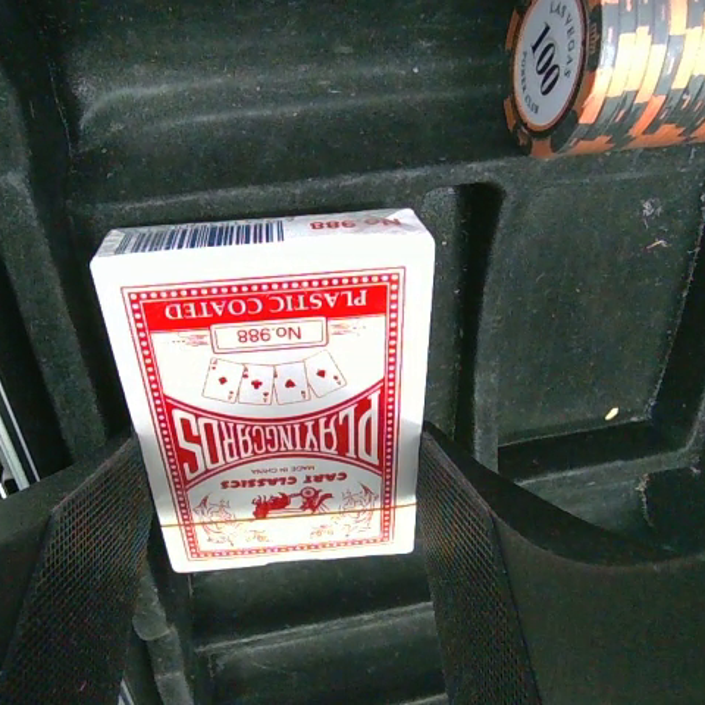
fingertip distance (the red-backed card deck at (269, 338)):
0.04 metres
